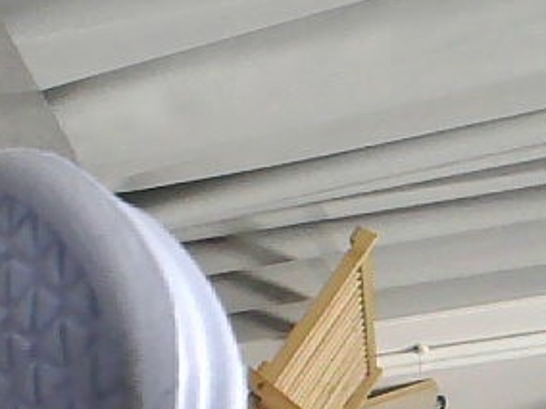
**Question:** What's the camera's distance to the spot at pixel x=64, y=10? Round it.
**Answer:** 0.75 metres

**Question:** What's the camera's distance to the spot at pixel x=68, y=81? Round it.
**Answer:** 0.83 metres

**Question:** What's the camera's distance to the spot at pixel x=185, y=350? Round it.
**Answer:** 0.11 metres

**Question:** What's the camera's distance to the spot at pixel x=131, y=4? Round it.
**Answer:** 0.75 metres

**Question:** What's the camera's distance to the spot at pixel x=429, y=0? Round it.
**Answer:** 0.82 metres

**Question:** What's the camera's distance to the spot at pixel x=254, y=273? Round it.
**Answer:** 1.25 metres

